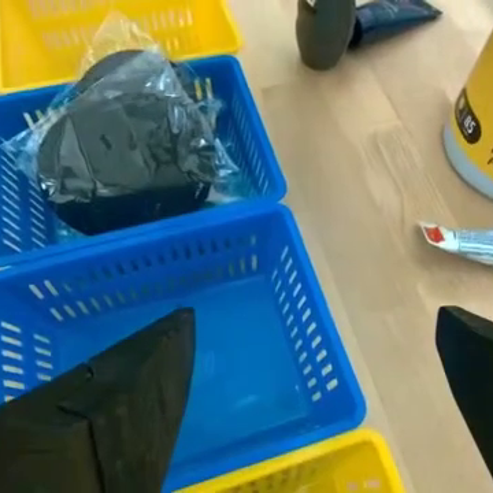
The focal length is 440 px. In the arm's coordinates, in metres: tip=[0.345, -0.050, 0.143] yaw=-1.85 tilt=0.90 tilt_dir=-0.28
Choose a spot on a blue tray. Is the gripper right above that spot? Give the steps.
Blue tray: pixel (277, 397)
Going straight down, the gripper lands at: (289, 423)
Gap right in the image ≈ -0.007 m
Gap up in the image ≈ 0.013 m
Image right, in the arm's axes = (cos(yaw), sin(yaw)) = (cos(-1.85), sin(-1.85)) = (-0.276, -0.961)
Image up, in the arm's axes = (-sin(yaw), cos(yaw)) = (0.961, -0.276)
Move = gap right × image right + gap up × image up = -0.007 × (-0.276, -0.961) + 0.013 × (0.961, -0.276) = (0.014, 0.003) m
Target = tip + move = (0.345, -0.050) + (0.014, 0.003) = (0.359, -0.047) m
Distance to move = √(0.014² + 0.003²) = 0.014 m
Lined up (within 0.02 m)? 0.014 < 0.02, so yes
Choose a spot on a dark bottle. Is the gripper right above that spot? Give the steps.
Dark bottle: pixel (317, 29)
Going straight down, the gripper lands at: (289, 423)
Gap right in the image ≈ 0.022 m
Gap up in the image ≈ 0.260 m
Image right, in the arm's axes = (cos(yaw), sin(yaw)) = (cos(-1.85), sin(-1.85)) = (-0.276, -0.961)
Image up, in the arm's axes = (-sin(yaw), cos(yaw)) = (0.961, -0.276)
Move = gap right × image right + gap up × image up = 0.022 × (-0.276, -0.961) + 0.260 × (0.961, -0.276) = (0.244, -0.093) m
Target = tip + move = (0.345, -0.050) + (0.244, -0.093) = (0.589, -0.143) m
Distance to move = √(0.244² + (-0.093)²) = 0.261 m
Lined up (within 0.02 m)? 0.261 ≥ 0.02, so no
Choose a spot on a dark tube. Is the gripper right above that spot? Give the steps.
Dark tube: pixel (374, 28)
Going straight down, the gripper lands at: (289, 423)
Gap right in the image ≈ 0.073 m
Gap up in the image ≈ 0.298 m
Image right, in the arm's axes = (cos(yaw), sin(yaw)) = (cos(-1.85), sin(-1.85)) = (-0.276, -0.961)
Image up, in the arm's axes = (-sin(yaw), cos(yaw)) = (0.961, -0.276)
Move = gap right × image right + gap up × image up = 0.073 × (-0.276, -0.961) + 0.298 × (0.961, -0.276) = (0.266, -0.152) m
Target = tip + move = (0.345, -0.050) + (0.266, -0.152) = (0.611, -0.202) m
Distance to move = √(0.266² + (-0.152)²) = 0.306 m
Lined up (within 0.02 m)? 0.306 ≥ 0.02, so no
